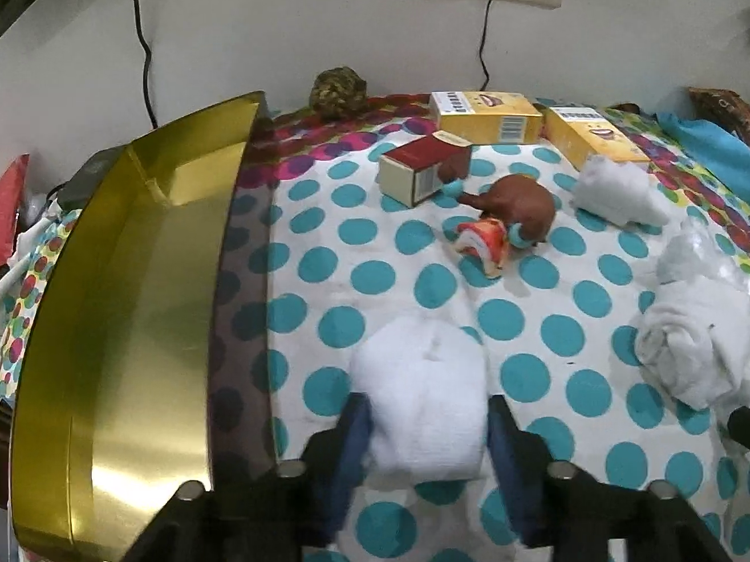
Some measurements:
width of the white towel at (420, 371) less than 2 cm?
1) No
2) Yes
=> 1)
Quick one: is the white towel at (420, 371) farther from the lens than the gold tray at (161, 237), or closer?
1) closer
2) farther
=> 1)
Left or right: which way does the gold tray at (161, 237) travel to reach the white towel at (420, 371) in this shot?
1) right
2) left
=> 1)
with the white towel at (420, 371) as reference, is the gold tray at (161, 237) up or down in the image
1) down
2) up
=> 2)
